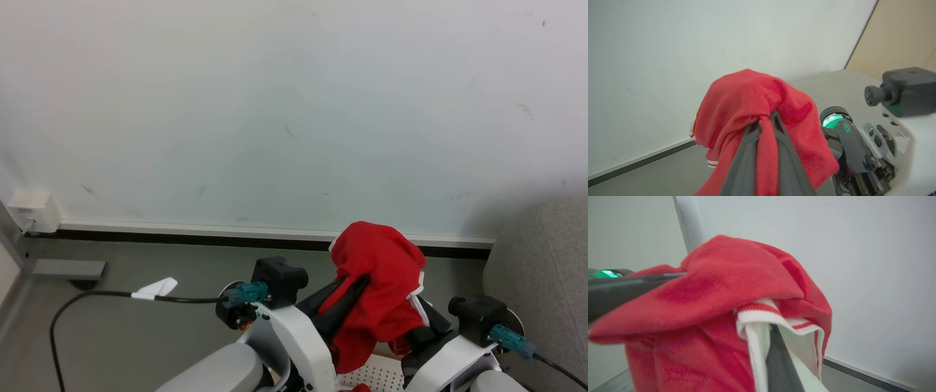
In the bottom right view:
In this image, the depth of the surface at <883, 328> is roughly 44.9 cm.
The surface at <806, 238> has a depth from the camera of 47.6 cm.
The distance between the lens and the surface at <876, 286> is 41.1 cm.
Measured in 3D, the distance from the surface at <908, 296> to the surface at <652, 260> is 101.2 cm.
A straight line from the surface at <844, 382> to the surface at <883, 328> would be 27.8 cm long.
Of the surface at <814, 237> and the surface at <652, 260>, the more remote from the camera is the surface at <652, 260>.
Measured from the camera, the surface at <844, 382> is 55.5 cm away.
